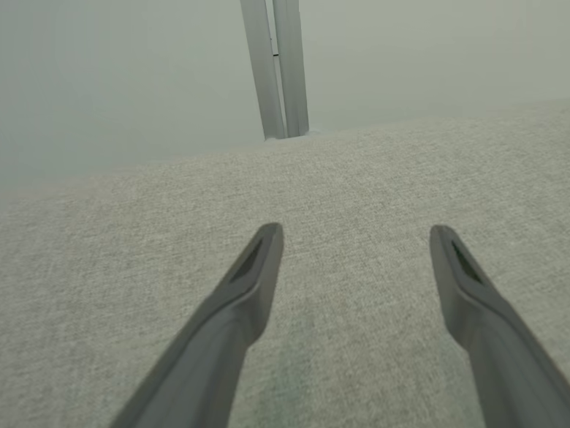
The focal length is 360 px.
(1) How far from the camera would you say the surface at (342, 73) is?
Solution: Around 563 mm
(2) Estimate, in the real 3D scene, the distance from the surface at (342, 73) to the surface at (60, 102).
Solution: Around 396 mm
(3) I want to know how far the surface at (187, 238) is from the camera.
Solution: Around 173 mm
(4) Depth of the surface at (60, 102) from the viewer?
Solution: Around 519 mm
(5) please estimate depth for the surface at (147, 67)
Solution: Around 514 mm
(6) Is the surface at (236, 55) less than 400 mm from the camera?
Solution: No
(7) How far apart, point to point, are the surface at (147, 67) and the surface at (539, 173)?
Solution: Around 498 mm
